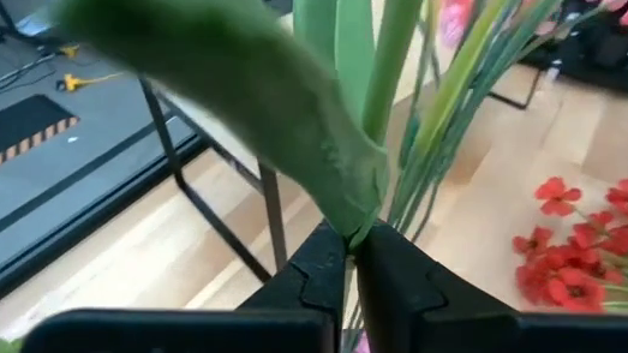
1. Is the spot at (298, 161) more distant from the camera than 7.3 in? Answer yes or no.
No.
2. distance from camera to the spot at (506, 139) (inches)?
Roughly 19.2 in.
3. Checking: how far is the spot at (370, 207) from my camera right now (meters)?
Roughly 0.093 m.
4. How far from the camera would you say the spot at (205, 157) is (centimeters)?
Roughly 48.6 cm.
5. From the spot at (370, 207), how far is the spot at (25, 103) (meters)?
Roughly 2.731 m.
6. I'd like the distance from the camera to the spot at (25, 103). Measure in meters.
Roughly 2.190 m.
